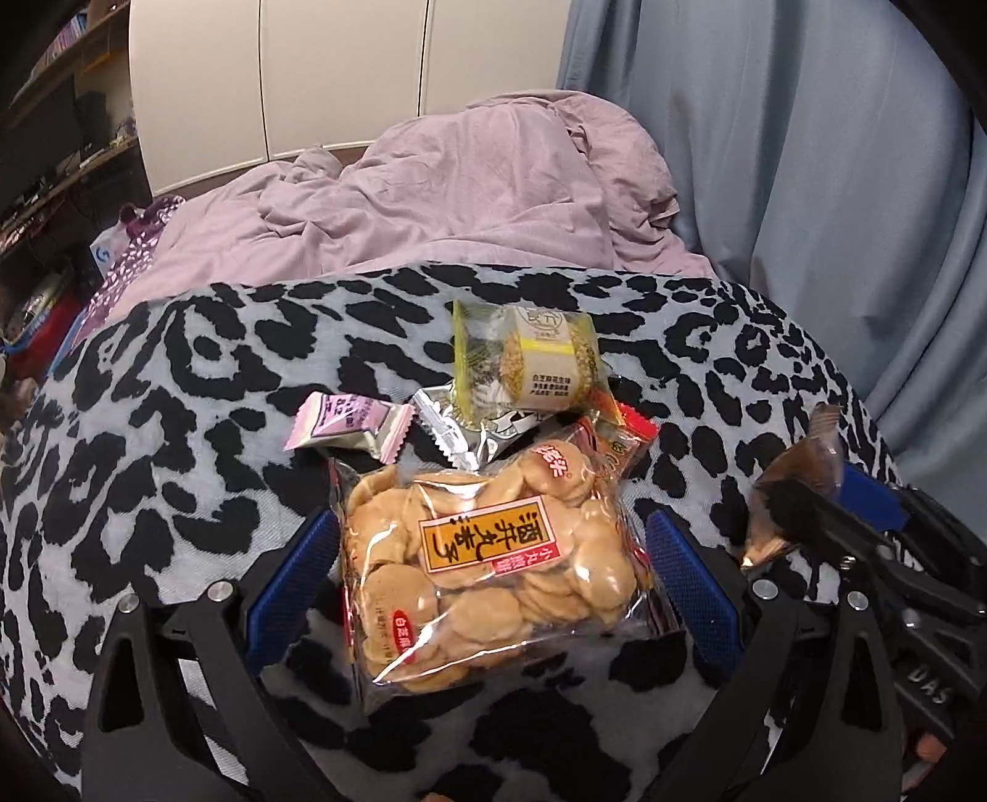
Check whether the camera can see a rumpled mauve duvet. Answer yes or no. Yes
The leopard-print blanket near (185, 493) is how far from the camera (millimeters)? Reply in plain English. It's about 116 mm away.
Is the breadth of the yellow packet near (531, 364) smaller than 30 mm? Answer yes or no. No
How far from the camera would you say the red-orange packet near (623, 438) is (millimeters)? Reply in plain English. The camera is 153 mm from the red-orange packet near (623, 438).
